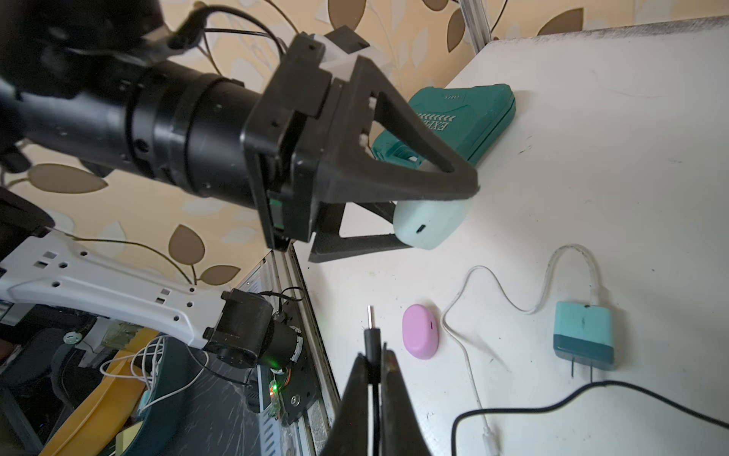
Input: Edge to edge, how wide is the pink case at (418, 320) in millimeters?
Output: 42 millimetres
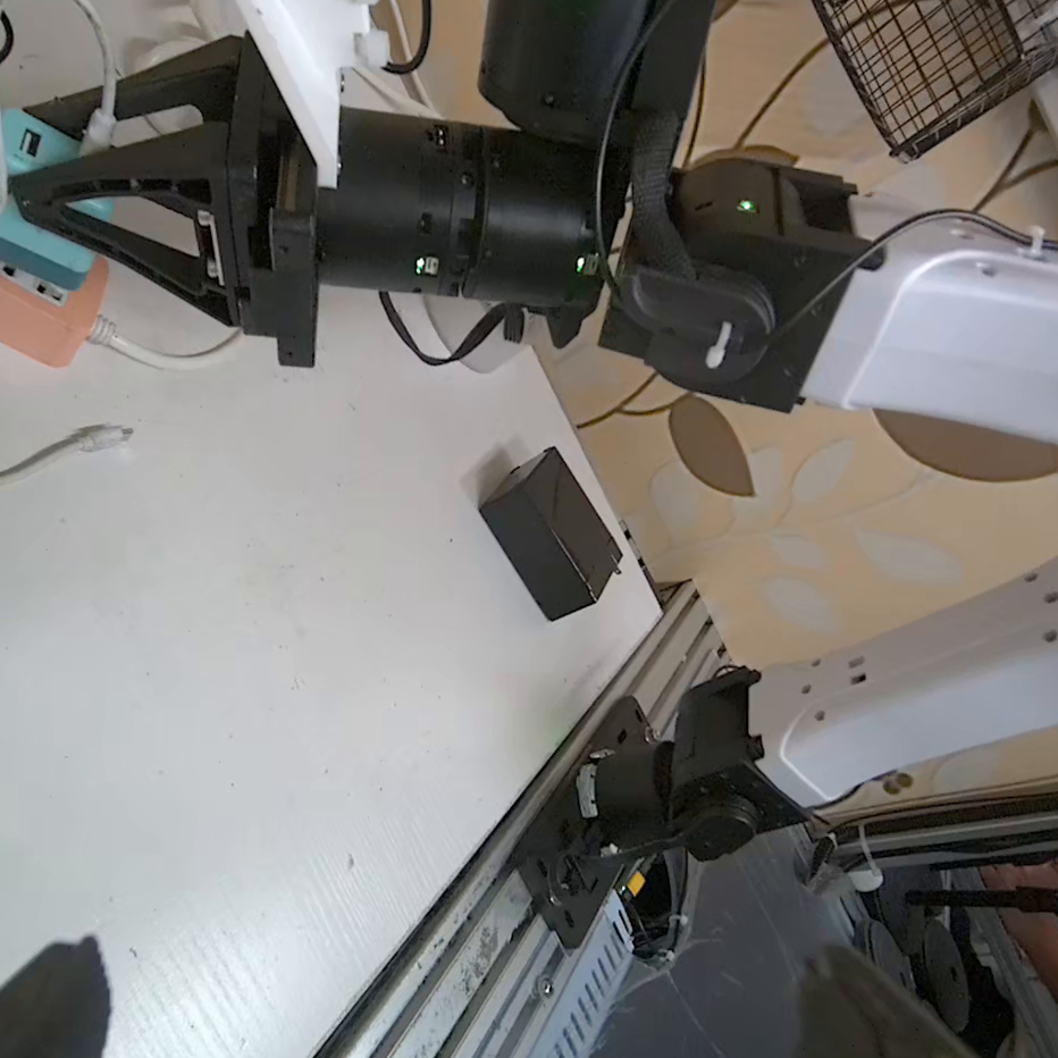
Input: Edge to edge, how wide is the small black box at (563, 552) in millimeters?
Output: 76 millimetres
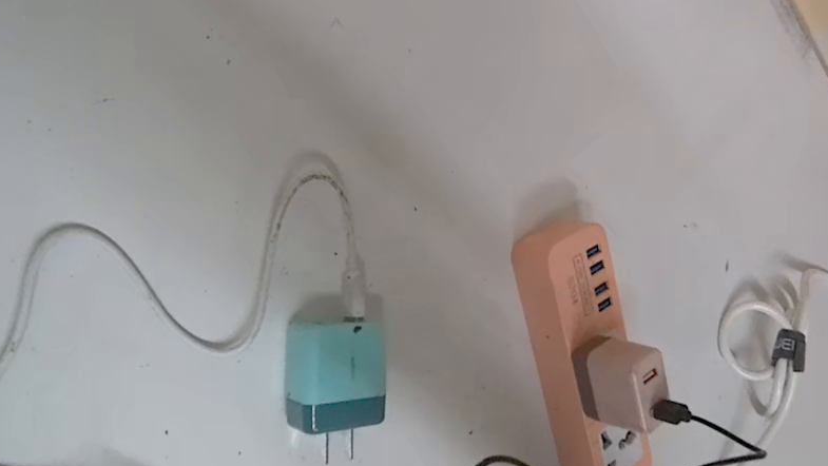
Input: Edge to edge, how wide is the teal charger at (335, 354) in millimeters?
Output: 44 millimetres
